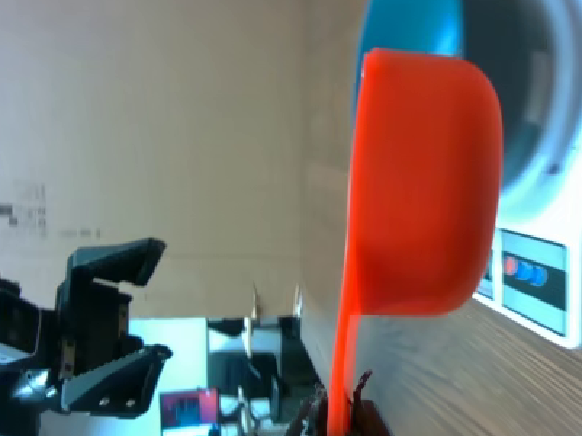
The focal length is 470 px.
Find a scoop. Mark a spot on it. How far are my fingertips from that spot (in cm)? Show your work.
Where the fingertips would meet: at (350, 422), depth ≈ 9.5 cm
Scoop: at (424, 170), depth ≈ 9.2 cm
Forward = object depth − fingertip depth = 9.2 − 9.5 = -0.3 cm
Right of the fingertips ≈ 1.4 cm
Down from the fingertips ≈ -5.0 cm
Total distance = √(forward² + right² + down²) = √((-0.3)² + 1.4² + (-5.0)²) = 5.2 cm
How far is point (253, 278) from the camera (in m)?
1.112
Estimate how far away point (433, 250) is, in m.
0.092
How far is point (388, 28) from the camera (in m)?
0.332
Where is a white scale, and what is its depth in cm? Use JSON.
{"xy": [544, 271], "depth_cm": 28.1}
